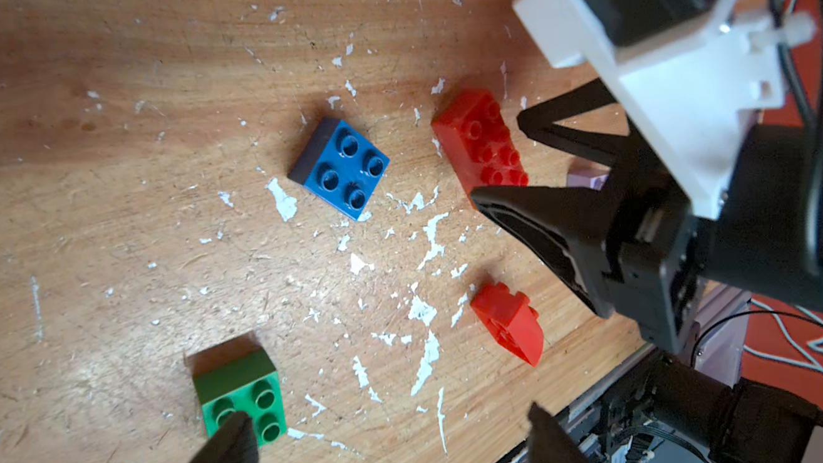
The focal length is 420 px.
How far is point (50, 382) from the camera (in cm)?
15.3
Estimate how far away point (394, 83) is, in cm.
21.4
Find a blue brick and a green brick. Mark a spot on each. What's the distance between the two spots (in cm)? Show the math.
Blue brick: pixel (342, 168), depth ≈ 18.3 cm
Green brick: pixel (240, 393), depth ≈ 17.5 cm
Gap in the image plane ≈ 9.7 cm
Depth gap = 18.3 - 17.5 = 0.8 cm
Total distance = √(gap in the image plane² + depth gap²) = √(9.7² + 0.8²) = 9.7 cm
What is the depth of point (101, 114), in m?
0.15
